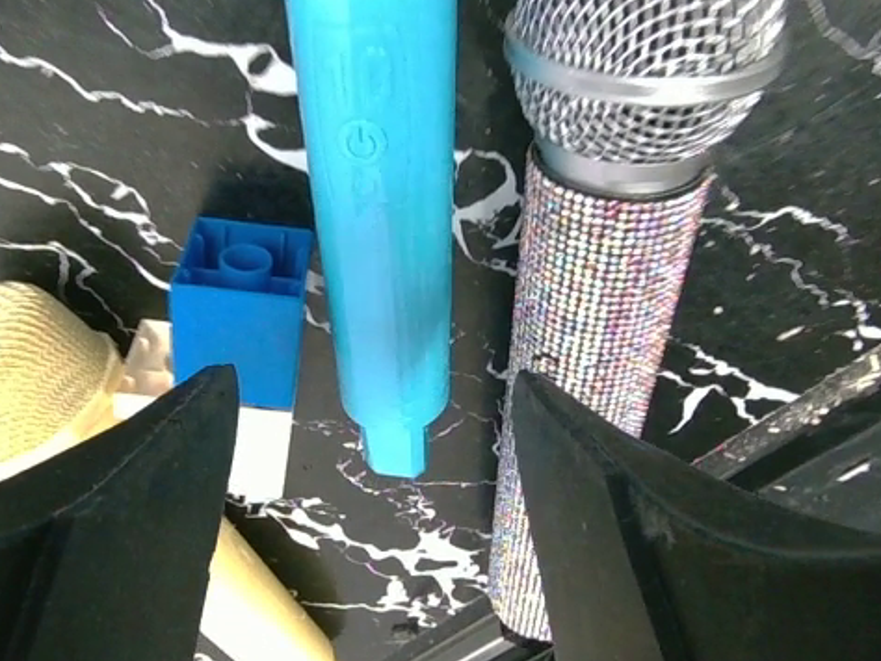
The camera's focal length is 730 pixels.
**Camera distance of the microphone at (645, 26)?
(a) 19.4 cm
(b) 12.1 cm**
(b) 12.1 cm

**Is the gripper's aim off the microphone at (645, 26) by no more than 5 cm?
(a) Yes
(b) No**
(b) No

